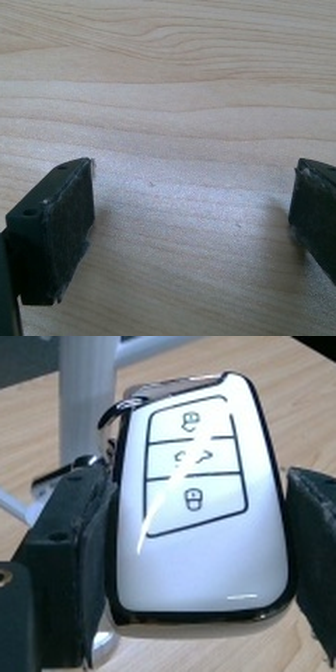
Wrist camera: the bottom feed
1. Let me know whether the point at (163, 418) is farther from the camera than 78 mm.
yes
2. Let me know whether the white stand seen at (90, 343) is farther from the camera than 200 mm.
no
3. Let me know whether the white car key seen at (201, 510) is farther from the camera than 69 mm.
yes
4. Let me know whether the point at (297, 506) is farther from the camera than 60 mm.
yes
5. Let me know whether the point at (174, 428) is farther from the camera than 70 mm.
yes
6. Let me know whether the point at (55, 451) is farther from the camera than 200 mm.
yes
